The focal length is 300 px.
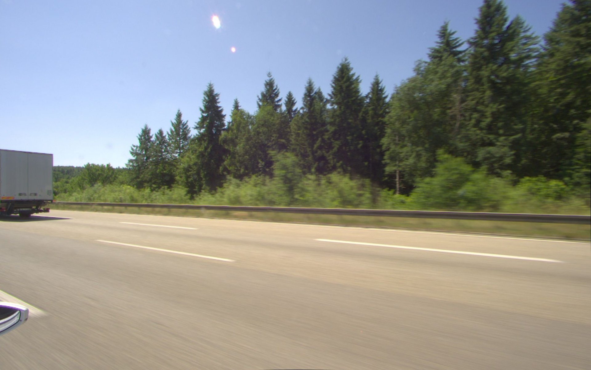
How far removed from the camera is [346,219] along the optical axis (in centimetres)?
1478

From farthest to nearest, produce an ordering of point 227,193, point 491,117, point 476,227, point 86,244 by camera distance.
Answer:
point 491,117 > point 227,193 > point 476,227 > point 86,244

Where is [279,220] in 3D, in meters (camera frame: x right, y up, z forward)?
(-0.90, -1.59, 16.66)

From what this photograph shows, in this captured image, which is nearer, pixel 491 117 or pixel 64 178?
pixel 64 178

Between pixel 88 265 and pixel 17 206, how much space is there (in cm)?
1621

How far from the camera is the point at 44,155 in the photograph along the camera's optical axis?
60.4 ft

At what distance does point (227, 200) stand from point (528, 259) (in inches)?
832

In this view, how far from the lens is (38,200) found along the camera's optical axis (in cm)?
1815

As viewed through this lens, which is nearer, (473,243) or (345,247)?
(345,247)

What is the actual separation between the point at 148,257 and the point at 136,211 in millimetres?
19185

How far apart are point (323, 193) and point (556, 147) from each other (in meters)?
35.7

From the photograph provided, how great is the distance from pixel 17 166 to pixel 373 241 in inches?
793

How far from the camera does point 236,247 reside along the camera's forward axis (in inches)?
340

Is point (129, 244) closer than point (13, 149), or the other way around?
point (129, 244)

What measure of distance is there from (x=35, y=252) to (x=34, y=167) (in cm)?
1365

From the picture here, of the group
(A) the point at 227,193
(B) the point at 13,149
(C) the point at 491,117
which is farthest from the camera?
(C) the point at 491,117

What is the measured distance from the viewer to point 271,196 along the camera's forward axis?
26098mm

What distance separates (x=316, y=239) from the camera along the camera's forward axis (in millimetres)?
10245

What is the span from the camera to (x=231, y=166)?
6424 centimetres

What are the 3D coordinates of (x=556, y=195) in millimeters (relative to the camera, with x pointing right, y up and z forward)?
(20646, -373, 23939)

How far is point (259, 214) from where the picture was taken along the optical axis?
18.3m

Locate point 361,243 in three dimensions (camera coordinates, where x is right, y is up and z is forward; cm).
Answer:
(204, -158, 942)

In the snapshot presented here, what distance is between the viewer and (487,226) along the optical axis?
11.7 metres
